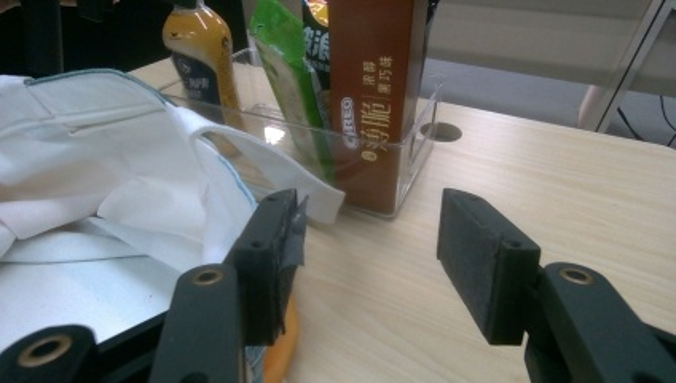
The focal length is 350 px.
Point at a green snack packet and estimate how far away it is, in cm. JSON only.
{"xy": [275, 27], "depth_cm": 26.5}
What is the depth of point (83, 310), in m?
0.236
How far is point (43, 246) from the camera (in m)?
0.273
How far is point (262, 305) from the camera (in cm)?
7.4
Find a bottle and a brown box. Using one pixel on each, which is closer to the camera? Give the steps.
Bottle: at (195, 31), depth ≈ 30.0 cm
Brown box: at (377, 27), depth ≈ 21.0 cm
Comparison: 21.0 < 30.0
Closer: brown box
